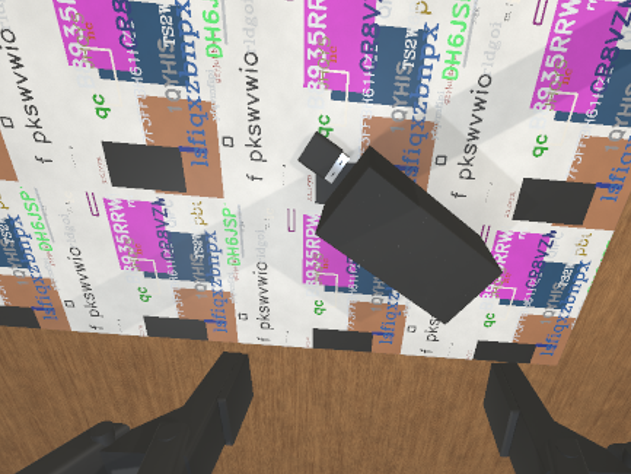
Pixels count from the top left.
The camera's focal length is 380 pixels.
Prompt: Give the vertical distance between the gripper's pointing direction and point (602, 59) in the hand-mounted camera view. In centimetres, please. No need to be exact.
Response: 11 cm up relative to the gripper axis.

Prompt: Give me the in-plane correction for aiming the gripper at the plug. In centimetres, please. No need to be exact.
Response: You'd go 5 cm to the left and 2 cm up.

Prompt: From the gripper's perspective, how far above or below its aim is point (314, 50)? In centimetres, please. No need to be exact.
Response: Roughly 11 cm up.

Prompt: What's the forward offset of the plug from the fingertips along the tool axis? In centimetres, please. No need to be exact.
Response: 27 cm forward.

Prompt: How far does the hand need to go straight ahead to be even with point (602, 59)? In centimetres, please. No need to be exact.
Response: Point (602, 59): 28 cm.

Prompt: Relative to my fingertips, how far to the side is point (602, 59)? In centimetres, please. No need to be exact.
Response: 19 cm to the right or so.

